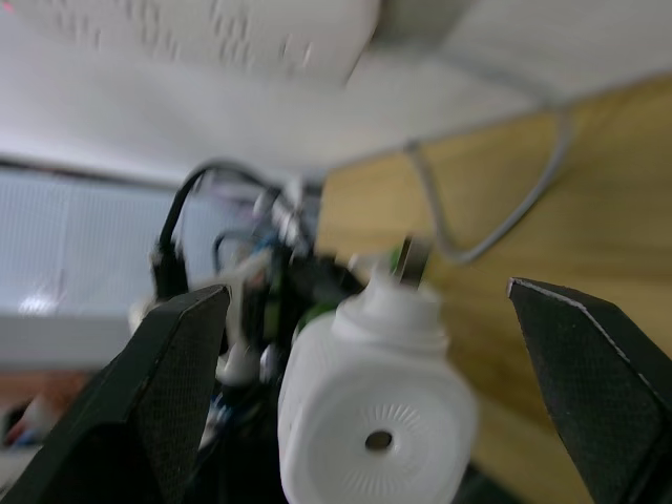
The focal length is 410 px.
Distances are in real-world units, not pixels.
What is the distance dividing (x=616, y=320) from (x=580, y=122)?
0.866ft

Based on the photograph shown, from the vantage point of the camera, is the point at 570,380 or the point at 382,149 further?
the point at 382,149

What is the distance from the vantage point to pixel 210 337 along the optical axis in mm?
88

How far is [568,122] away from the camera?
294mm

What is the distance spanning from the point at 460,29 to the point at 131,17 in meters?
0.19

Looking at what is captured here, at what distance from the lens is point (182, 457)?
0.242ft

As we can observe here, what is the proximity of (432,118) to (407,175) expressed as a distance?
0.256 feet

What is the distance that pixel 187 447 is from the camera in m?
0.08

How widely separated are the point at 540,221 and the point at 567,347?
0.26m

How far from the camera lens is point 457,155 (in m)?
0.41

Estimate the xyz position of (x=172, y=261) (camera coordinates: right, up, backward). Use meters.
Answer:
(-0.089, -0.005, -0.220)

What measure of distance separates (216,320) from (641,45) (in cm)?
29.7

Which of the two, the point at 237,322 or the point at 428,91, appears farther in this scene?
the point at 428,91

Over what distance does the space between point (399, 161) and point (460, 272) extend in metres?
0.19

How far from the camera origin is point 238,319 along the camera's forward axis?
0.734 ft

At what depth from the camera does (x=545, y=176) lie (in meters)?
0.30

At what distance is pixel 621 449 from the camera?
64 mm

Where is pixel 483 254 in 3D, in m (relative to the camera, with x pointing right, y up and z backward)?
(0.128, -0.002, -0.361)

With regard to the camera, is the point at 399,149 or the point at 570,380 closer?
the point at 570,380

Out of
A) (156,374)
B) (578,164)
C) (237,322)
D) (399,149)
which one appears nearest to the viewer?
(156,374)

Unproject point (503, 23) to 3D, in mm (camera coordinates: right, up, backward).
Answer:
(100, 138, -244)

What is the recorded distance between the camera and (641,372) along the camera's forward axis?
0.06 meters

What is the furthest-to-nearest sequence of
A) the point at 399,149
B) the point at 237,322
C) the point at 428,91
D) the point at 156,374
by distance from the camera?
the point at 399,149, the point at 428,91, the point at 237,322, the point at 156,374
